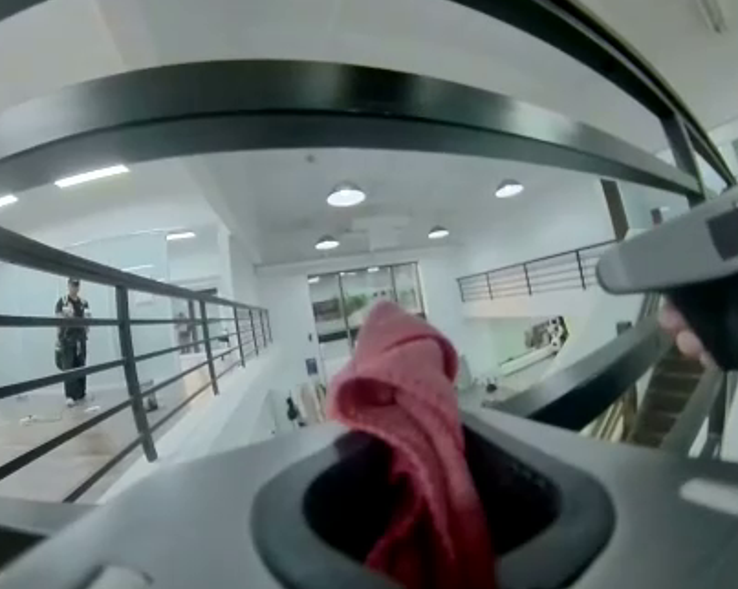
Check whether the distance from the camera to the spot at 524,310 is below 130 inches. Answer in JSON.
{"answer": false}

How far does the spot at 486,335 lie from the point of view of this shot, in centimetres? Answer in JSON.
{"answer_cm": 848.4}

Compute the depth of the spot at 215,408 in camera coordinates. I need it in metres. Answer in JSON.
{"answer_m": 1.802}

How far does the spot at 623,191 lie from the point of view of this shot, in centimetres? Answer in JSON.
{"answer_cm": 384.5}

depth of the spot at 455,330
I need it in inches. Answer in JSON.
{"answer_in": 326.6}

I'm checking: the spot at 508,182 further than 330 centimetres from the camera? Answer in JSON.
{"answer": true}

